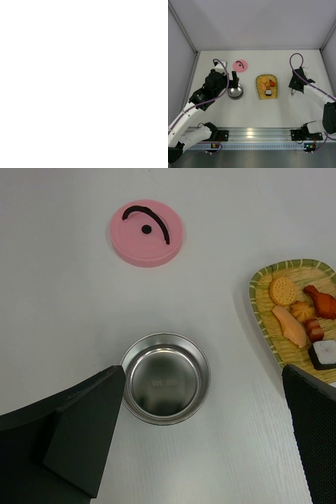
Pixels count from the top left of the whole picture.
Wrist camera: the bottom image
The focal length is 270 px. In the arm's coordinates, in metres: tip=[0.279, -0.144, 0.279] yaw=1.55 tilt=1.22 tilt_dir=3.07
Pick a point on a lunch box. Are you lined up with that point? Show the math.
Lunch box: at (166, 379)
Where the gripper would land if lowered straight down: (179, 409)
Offset right in the picture ≈ -0.020 m
Offset up in the picture ≈ 0.043 m
Picture right, in the arm's axes = (cos(yaw), sin(yaw)) = (cos(1.55), sin(1.55)) = (0.021, 1.000)
Picture up, in the arm's axes = (-sin(yaw), cos(yaw)) = (-1.000, 0.021)
Move = offset right × picture right + offset up × picture up = -0.020 × (0.021, 1.000) + 0.043 × (-1.000, 0.021) = (-0.043, -0.019) m
Goal = tip + move = (0.279, -0.144) + (-0.043, -0.019) = (0.236, -0.163) m
Length of the move = √((-0.043)² + (-0.019)²) = 0.047 m
Lined up (within 0.02 m)? 0.047 ≥ 0.02, so no
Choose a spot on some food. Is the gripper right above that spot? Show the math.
Food: at (304, 318)
Where the gripper would land if lowered straight down: (179, 409)
Offset right in the picture ≈ 0.200 m
Offset up in the picture ≈ 0.147 m
Picture right, in the arm's axes = (cos(yaw), sin(yaw)) = (cos(1.55), sin(1.55)) = (0.021, 1.000)
Picture up, in the arm's axes = (-sin(yaw), cos(yaw)) = (-1.000, 0.021)
Move = offset right × picture right + offset up × picture up = 0.200 × (0.021, 1.000) + 0.147 × (-1.000, 0.021) = (-0.143, 0.203) m
Goal = tip + move = (0.279, -0.144) + (-0.143, 0.203) = (0.136, 0.059) m
Length of the move = √((-0.143)² + 0.203²) = 0.248 m
Lined up (within 0.02 m)? 0.248 ≥ 0.02, so no
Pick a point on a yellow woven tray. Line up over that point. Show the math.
Yellow woven tray: at (259, 287)
Where the gripper would land if lowered straight down: (179, 409)
Offset right in the picture ≈ 0.121 m
Offset up in the picture ≈ 0.191 m
Picture right, in the arm's axes = (cos(yaw), sin(yaw)) = (cos(1.55), sin(1.55)) = (0.021, 1.000)
Picture up, in the arm's axes = (-sin(yaw), cos(yaw)) = (-1.000, 0.021)
Move = offset right × picture right + offset up × picture up = 0.121 × (0.021, 1.000) + 0.191 × (-1.000, 0.021) = (-0.188, 0.125) m
Goal = tip + move = (0.279, -0.144) + (-0.188, 0.125) = (0.091, -0.019) m
Length of the move = √((-0.188)² + 0.125²) = 0.226 m
Lined up to begin with (within 0.02 m)? 0.226 ≥ 0.02, so no
